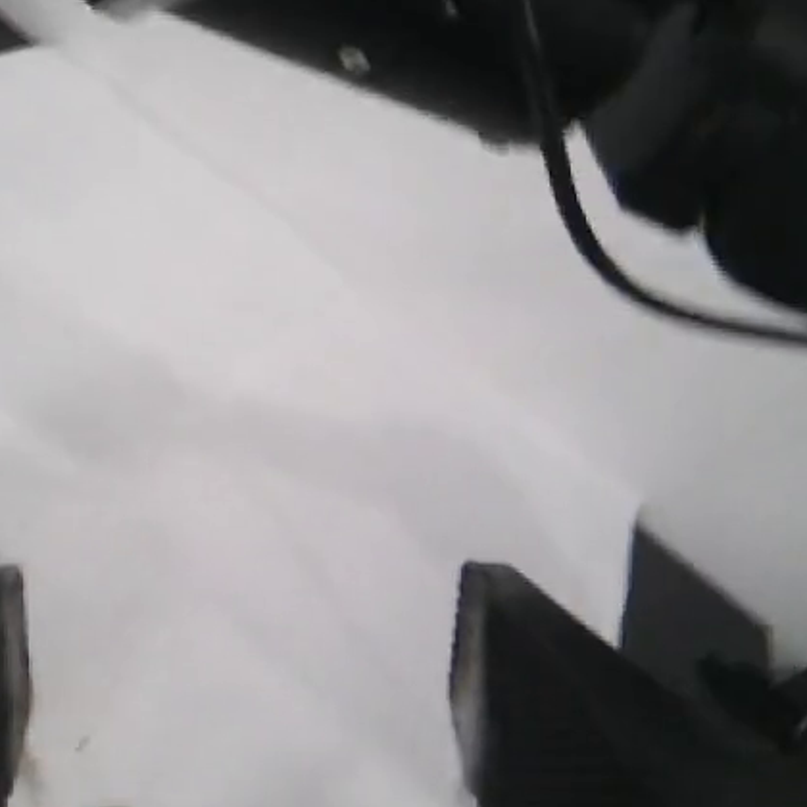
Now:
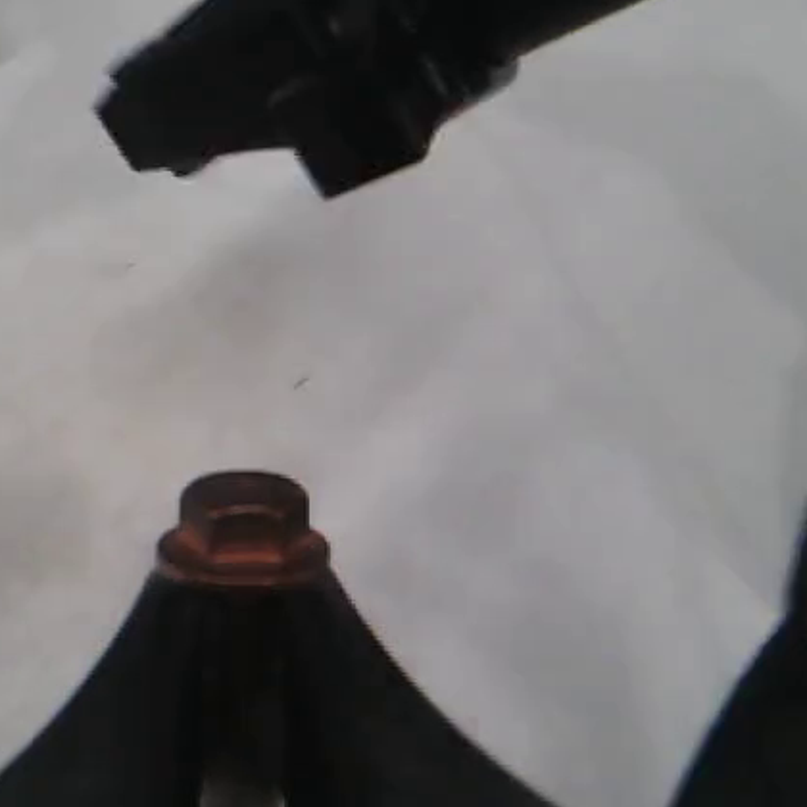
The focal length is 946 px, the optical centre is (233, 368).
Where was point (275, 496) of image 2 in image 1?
moved
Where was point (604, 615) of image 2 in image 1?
out of view
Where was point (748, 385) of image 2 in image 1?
hidden
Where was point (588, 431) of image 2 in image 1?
hidden
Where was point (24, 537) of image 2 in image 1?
out of view
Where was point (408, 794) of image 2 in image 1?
on the gripper
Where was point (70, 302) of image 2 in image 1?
out of view
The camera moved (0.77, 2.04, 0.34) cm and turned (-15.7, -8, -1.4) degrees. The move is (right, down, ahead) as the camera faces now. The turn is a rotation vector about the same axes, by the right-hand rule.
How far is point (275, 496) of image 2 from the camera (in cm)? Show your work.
Same point in image 1: it moved, so can't triangulate
Estimated depth ≈ 10.8 cm
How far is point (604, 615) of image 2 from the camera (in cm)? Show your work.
Same point in image 1: out of view, so can't triangulate
Estimated depth ≈ 43.0 cm
